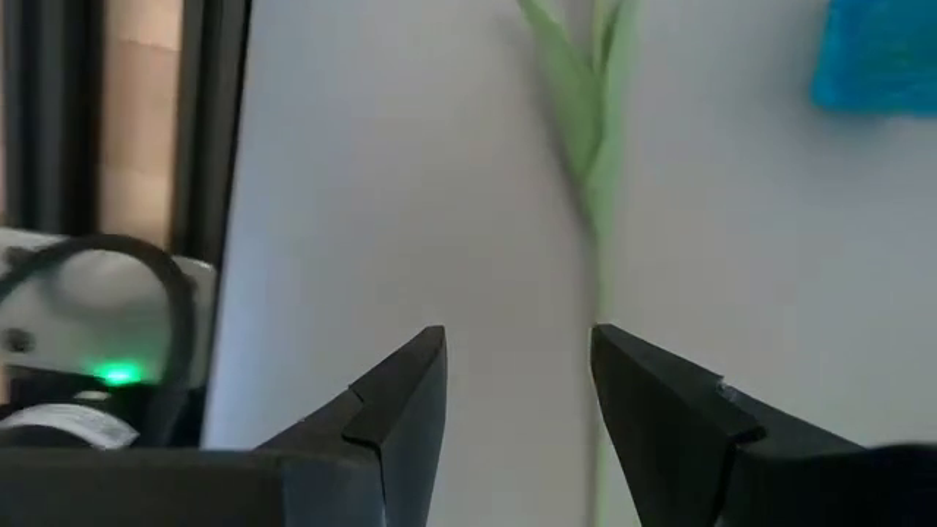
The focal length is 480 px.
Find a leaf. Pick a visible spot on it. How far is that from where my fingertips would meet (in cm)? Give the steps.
Where the fingertips would meet: pixel (516, 351), depth: about 11.0 cm
Leaf: pixel (571, 75), depth: about 18.1 cm
Forward = object depth - fingertip depth = 18.1 - 11.0 = 7.1 cm
Right of the fingertips: about 2.8 cm
Down from the fingertips: about -9.3 cm
Total distance = sqrt(forward^2 + right^2 + down^2) = sqrt(7.1^2 + 2.8^2 + (-9.3)^2) = 12.0 cm
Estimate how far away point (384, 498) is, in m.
0.06
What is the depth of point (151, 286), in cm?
16.3
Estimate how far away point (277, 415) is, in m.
0.20
